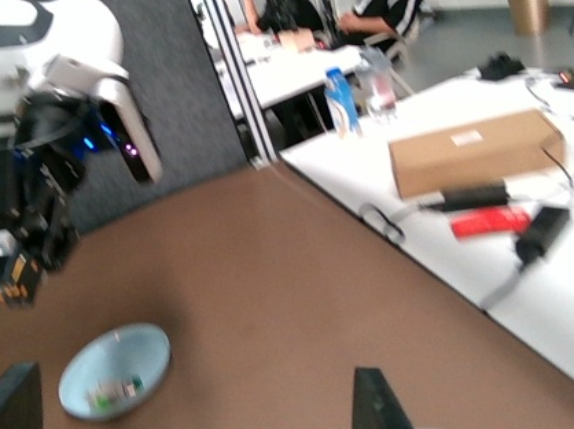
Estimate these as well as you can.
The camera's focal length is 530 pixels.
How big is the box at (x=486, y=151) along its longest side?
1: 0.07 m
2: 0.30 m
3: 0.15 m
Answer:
2
